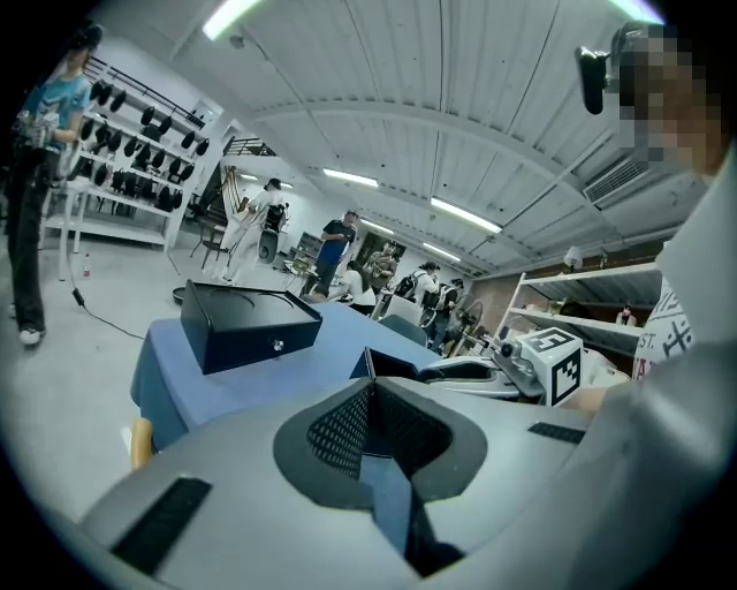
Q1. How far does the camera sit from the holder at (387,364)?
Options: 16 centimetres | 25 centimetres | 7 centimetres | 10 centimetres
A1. 25 centimetres

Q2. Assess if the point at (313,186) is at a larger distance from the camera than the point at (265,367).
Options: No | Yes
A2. Yes

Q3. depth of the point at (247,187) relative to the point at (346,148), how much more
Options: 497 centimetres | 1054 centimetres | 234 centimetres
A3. 234 centimetres

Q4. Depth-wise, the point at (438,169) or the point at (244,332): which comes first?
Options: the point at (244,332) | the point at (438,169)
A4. the point at (244,332)

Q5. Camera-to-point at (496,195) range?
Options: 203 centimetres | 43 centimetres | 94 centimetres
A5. 203 centimetres

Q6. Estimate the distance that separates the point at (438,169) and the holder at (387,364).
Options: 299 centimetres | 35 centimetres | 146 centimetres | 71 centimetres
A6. 299 centimetres

